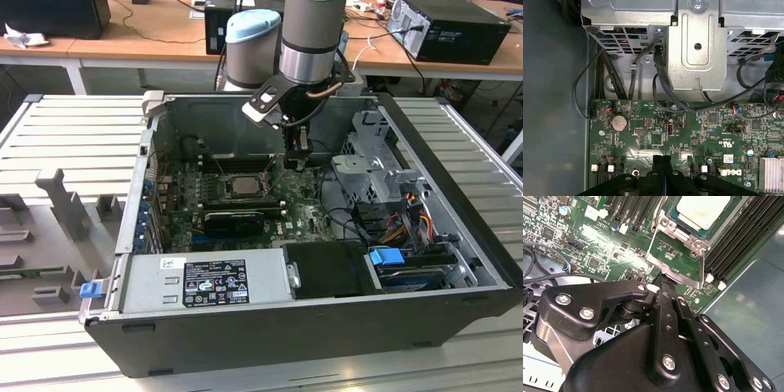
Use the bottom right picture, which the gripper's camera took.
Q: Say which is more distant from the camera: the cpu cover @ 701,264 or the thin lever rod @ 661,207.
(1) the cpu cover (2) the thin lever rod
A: (1) the cpu cover
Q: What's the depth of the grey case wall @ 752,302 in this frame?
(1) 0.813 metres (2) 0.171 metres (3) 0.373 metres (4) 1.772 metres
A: (2) 0.171 metres
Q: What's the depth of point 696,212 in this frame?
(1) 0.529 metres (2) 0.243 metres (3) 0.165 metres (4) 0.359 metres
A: (3) 0.165 metres
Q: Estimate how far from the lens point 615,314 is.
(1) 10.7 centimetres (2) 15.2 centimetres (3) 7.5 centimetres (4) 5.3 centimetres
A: (1) 10.7 centimetres
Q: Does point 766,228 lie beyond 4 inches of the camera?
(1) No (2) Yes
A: (2) Yes
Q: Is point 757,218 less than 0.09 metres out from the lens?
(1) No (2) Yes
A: (1) No
